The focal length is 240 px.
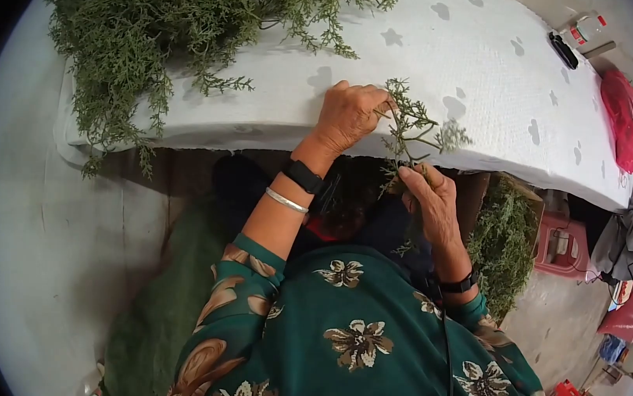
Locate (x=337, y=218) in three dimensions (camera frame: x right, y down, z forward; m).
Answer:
(0.072, 0.072, 0.834)

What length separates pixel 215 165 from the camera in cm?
67.8

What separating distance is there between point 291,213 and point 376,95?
195 millimetres

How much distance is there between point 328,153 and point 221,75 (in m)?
0.237

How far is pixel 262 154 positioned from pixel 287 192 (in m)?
0.357

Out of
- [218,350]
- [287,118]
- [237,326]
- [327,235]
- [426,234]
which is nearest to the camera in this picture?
[218,350]

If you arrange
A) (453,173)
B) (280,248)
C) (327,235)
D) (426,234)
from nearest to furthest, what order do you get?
(426,234) < (280,248) < (453,173) < (327,235)

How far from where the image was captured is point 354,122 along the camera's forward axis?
295 mm

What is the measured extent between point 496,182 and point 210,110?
71.5 centimetres

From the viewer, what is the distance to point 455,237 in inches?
10.60

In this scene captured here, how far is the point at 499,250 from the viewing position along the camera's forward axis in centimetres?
51.8

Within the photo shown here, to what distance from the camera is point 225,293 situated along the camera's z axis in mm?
253

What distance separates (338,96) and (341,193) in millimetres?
533

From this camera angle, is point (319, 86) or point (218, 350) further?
point (319, 86)

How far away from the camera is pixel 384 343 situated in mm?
194

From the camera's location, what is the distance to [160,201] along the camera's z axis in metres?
1.073

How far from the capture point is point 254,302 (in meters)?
0.256

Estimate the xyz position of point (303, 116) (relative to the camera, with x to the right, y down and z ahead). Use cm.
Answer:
(-2.1, -12.4, 35.2)

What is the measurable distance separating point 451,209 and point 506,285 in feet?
1.693

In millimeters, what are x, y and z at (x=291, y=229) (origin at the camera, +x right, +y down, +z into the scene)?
(-35, 44, 329)

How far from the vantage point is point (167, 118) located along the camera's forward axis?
35.5 cm

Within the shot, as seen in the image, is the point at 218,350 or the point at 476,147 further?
the point at 476,147
